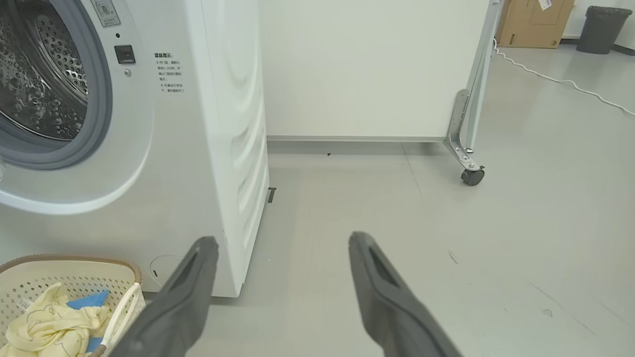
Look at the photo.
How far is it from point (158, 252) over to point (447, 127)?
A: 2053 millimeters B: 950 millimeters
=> B
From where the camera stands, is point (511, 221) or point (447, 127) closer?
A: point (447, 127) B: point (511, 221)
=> B
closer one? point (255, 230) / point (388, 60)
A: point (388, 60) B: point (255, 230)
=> B
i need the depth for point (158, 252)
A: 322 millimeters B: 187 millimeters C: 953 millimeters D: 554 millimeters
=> D
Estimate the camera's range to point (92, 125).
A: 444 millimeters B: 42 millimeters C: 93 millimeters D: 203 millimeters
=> A
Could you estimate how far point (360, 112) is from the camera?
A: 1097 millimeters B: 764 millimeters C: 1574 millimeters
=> A
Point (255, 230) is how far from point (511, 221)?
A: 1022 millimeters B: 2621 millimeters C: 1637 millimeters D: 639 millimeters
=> D
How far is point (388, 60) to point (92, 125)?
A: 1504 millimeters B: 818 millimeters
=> B
